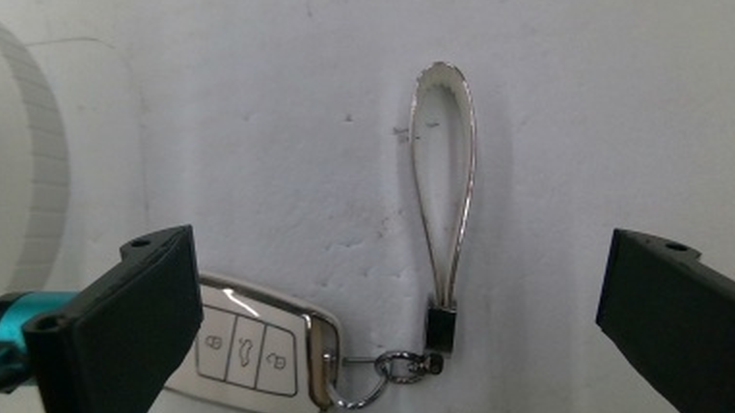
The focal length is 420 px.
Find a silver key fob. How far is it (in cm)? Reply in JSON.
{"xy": [253, 367], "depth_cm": 13.4}
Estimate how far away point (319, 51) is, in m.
0.152
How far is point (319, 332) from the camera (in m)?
0.135
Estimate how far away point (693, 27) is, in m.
0.134
